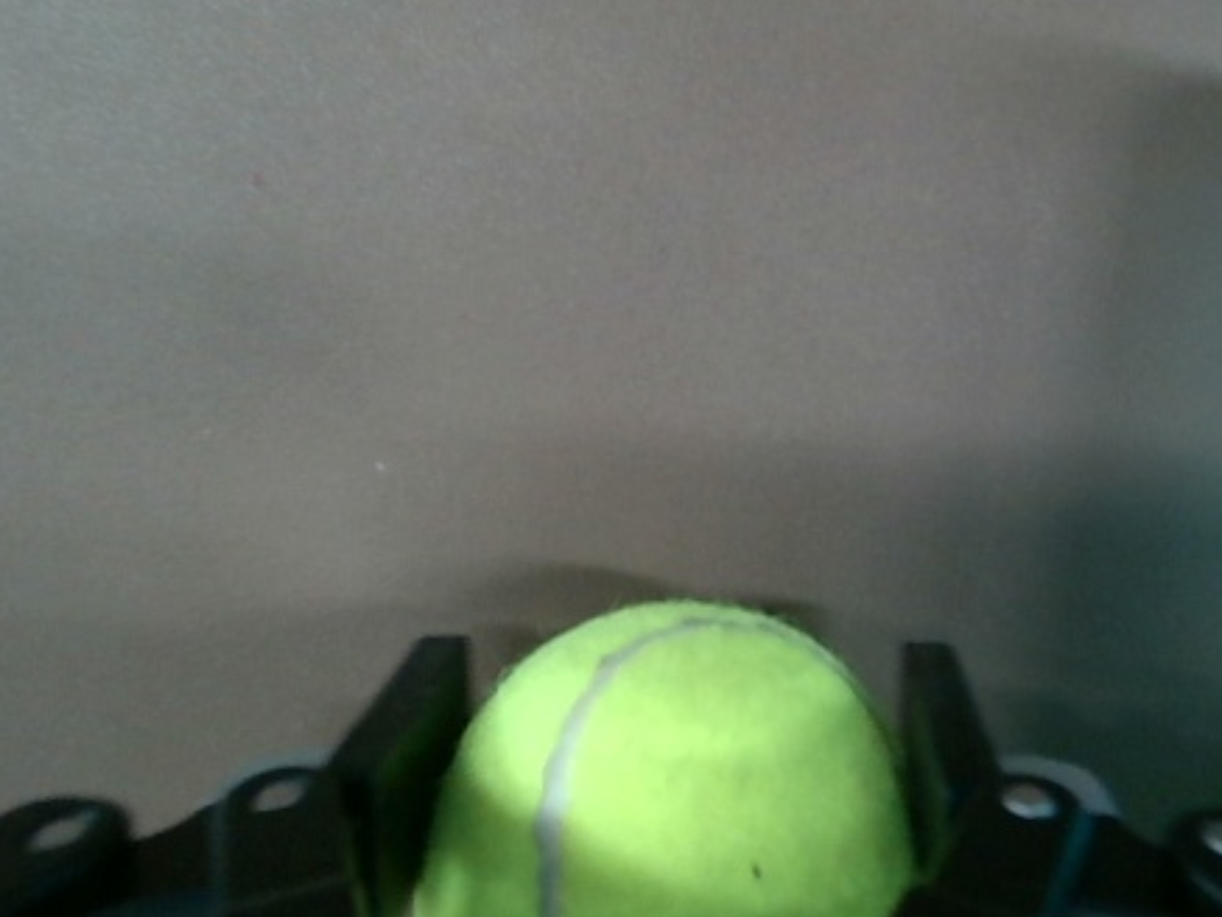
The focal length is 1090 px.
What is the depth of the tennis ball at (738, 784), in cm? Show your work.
Actual size ≈ 5.6 cm
Edges: (443, 784), (901, 784)
Size in the image = 901 - 443 = 458 px
Distance from the camera = focal length × actual size / size in the image = 1090 × 5.6 / 458 = 13.3 cm
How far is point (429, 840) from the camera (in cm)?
13.4
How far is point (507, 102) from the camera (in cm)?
16.6
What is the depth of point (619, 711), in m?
0.128
